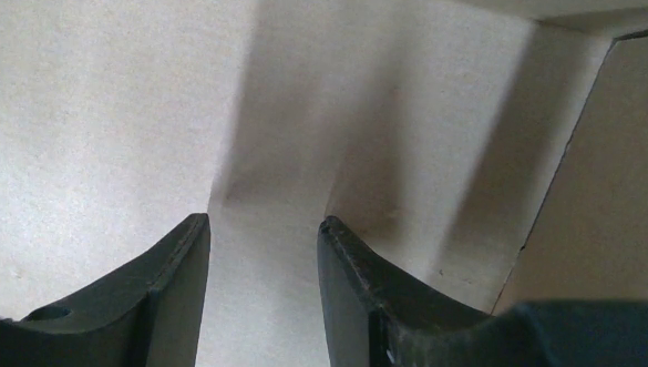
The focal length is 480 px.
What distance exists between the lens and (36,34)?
0.488 ft

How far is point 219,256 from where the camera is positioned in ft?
0.52

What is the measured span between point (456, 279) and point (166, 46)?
0.369 ft

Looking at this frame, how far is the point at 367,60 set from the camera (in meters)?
0.14

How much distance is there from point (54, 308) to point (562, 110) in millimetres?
126

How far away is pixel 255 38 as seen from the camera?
13.8cm

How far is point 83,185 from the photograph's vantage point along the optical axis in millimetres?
160

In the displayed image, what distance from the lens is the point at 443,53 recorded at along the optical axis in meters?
0.13

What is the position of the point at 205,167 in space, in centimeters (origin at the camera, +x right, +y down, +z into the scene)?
(-3.8, -0.5, 15.1)

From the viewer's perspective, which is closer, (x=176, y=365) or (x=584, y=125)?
(x=176, y=365)

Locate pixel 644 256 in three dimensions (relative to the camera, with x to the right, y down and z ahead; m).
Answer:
(0.063, 0.014, 0.103)

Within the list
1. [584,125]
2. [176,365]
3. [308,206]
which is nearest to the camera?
[176,365]

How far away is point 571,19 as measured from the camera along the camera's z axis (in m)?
0.12

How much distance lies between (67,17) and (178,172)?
62 millimetres

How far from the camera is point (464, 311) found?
0.263ft

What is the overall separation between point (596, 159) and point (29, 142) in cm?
17.3

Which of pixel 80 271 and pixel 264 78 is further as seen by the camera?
pixel 80 271

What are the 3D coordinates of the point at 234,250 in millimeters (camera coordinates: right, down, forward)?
(-30, 22, 156)

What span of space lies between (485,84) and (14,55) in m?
0.15

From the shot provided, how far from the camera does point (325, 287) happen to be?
128 mm

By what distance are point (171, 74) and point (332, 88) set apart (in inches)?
2.01

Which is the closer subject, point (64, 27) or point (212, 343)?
point (64, 27)

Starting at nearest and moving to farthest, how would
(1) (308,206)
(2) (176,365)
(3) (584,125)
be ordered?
(2) (176,365), (3) (584,125), (1) (308,206)
